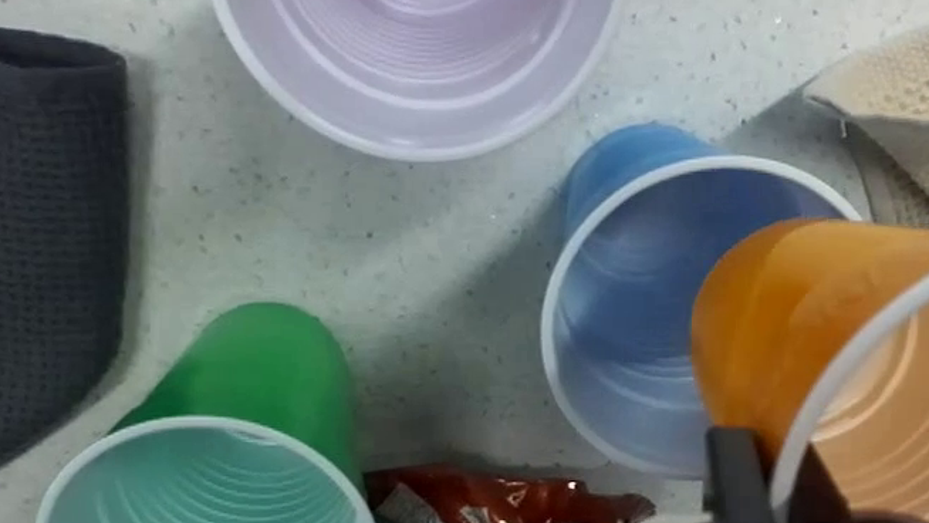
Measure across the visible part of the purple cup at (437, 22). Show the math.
True span ~ 8.8 cm
Opposite edges: (222, 22), (611, 22)
Span in the image = 611 - 222 = 389 px
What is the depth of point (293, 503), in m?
0.364
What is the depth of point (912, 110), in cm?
33.2
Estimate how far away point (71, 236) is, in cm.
32.7
